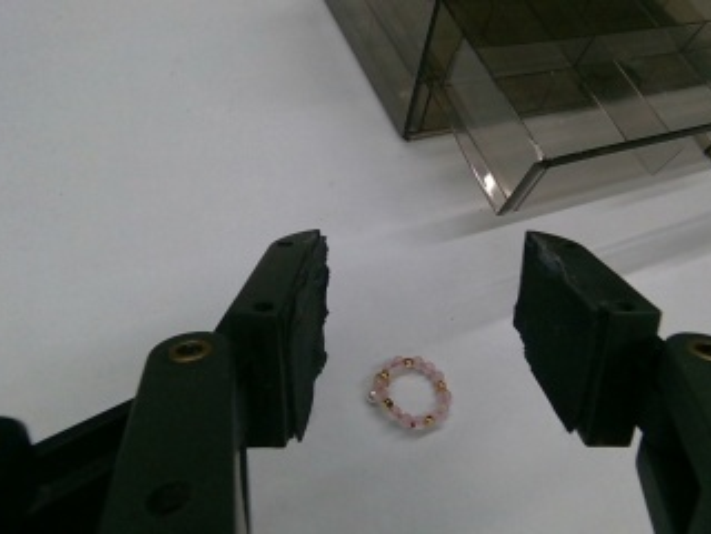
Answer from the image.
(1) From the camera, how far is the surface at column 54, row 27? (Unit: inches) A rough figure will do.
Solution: Depth: 10 inches.
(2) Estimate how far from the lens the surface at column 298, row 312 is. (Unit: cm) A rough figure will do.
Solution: Around 9 centimeters.
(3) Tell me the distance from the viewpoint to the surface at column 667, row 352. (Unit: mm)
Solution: Roughly 68 millimeters.
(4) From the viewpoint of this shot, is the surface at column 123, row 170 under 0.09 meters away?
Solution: No.
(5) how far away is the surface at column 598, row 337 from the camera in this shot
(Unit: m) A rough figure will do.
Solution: 0.07 meters, roughly.
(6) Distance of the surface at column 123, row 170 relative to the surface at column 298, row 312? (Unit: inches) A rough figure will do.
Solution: Just about 6 inches.
